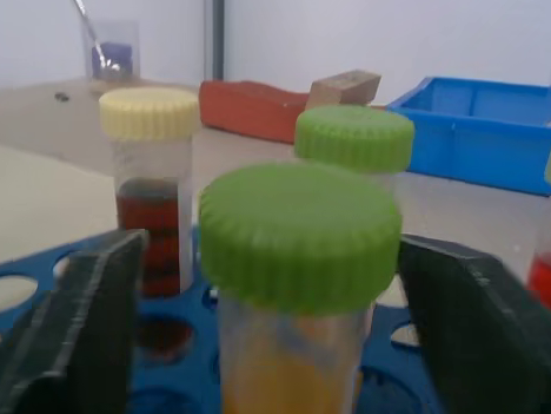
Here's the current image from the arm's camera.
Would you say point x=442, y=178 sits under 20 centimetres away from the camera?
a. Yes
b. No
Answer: b
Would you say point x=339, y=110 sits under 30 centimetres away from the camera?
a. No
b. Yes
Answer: b
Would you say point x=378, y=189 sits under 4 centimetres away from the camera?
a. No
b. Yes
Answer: a
